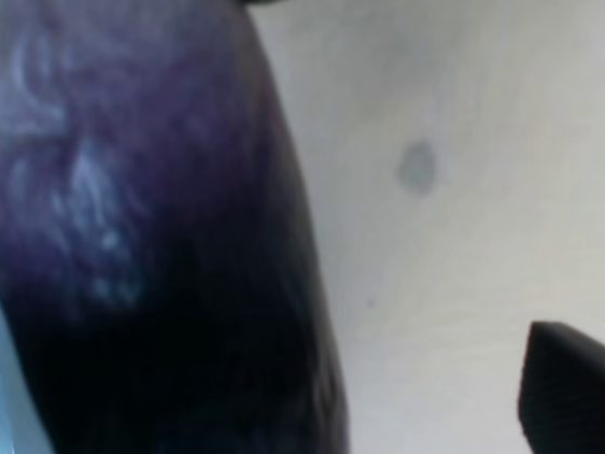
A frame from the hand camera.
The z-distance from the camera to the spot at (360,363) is 32.6 cm.
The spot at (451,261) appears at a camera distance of 32.0 cm.
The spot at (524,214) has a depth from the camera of 31.8 cm.
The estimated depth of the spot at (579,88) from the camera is 31.0 cm.
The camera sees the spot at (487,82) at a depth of 30.9 cm.
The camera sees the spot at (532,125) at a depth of 31.2 cm.
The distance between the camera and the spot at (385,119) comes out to 31.0 cm.
